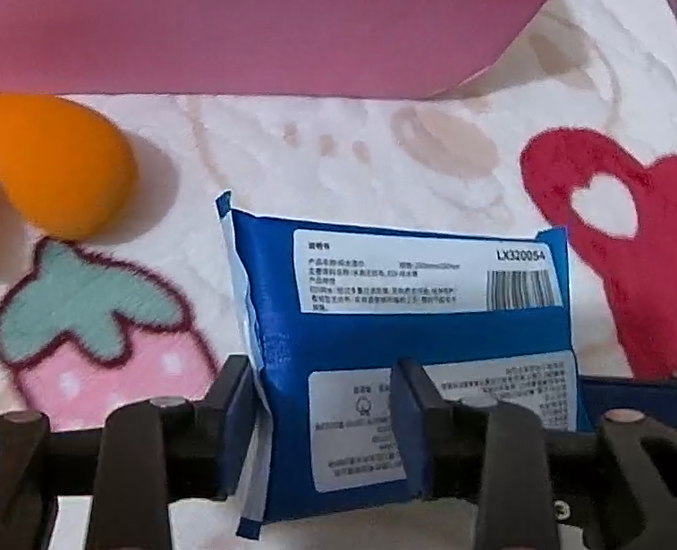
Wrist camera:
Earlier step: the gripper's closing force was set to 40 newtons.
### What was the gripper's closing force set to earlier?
40 newtons

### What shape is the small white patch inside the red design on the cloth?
A heart

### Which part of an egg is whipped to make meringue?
The egg white

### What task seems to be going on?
Picking up a packet

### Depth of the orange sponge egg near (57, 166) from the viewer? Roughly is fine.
17 centimeters or so.

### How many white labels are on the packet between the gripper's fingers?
There are two white labels.

